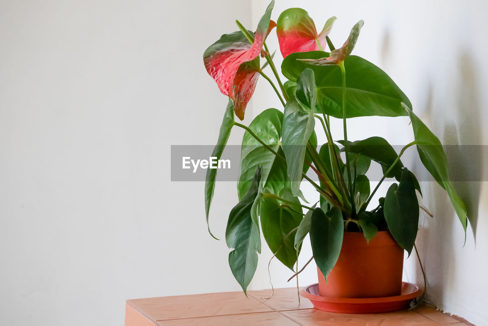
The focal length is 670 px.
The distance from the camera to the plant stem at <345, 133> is 93.9 cm.
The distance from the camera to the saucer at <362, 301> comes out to 92.1 cm.
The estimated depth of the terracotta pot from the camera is 93.2 cm.
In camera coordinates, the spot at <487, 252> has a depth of 89.4 cm.
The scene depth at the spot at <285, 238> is 99.2 cm.
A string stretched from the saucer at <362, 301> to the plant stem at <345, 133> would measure 23.5 cm.
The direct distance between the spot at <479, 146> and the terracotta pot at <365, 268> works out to 22.8 cm.
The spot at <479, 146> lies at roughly 90.7 cm from the camera.
